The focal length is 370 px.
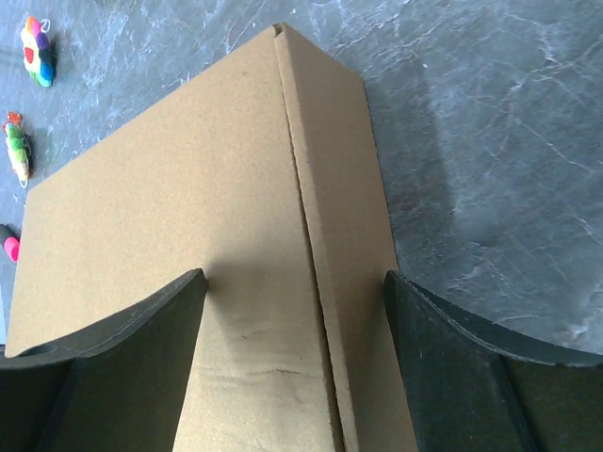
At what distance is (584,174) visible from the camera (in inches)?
4.89

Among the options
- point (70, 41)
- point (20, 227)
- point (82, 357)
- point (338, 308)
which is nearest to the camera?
point (82, 357)

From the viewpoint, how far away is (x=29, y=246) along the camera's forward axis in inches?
10.22

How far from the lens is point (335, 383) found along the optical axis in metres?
0.116

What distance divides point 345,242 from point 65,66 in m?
0.418

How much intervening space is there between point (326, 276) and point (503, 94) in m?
0.097

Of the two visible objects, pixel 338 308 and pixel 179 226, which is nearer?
pixel 338 308

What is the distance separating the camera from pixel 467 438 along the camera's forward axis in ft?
0.256

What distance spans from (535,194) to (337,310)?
85 millimetres

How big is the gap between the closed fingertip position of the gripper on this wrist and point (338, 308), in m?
0.034

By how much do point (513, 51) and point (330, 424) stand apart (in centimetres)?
14.6

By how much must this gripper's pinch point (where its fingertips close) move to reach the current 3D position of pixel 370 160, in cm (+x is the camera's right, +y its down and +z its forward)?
(3.3, -5.0, 1.5)

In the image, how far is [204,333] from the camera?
0.149m

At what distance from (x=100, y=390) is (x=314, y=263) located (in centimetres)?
6.9

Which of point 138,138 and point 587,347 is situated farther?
point 138,138

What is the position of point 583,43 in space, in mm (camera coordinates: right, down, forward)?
(95, -62, 123)

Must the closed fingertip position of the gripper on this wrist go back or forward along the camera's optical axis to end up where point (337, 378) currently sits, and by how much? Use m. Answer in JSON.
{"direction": "back", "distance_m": 0.033}

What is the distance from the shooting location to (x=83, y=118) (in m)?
0.373

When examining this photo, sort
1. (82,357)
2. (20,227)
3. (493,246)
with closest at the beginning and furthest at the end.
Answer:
(82,357) < (493,246) < (20,227)

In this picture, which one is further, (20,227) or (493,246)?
(20,227)

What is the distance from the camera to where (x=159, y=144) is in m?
0.168

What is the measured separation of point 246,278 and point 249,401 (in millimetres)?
46

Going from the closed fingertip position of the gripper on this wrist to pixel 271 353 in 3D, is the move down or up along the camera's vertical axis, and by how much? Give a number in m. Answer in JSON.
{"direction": "down", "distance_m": 0.024}

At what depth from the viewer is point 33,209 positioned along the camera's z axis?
0.259 metres

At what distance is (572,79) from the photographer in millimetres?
125

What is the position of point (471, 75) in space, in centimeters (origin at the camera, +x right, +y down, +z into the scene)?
(6.8, -6.0, 14.5)

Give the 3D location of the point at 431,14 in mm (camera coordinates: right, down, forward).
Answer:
(55, -89, 153)
